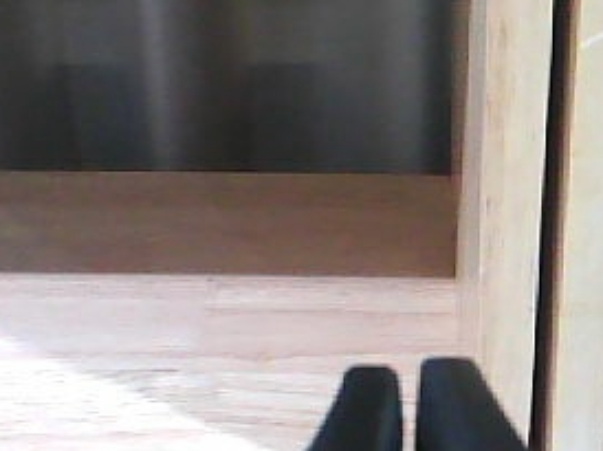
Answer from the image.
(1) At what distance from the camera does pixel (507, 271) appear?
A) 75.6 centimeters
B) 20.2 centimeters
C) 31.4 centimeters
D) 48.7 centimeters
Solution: C
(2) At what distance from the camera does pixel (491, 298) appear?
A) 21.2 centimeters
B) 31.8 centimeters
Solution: B
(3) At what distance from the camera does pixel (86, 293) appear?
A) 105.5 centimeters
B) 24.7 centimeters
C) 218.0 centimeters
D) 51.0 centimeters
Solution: D
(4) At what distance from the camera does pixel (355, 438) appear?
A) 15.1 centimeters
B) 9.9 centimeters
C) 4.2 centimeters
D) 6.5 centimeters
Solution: B
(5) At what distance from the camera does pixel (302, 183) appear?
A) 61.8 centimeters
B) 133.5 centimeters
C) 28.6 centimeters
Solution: A
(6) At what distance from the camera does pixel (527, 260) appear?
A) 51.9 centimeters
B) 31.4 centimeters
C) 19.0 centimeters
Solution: B
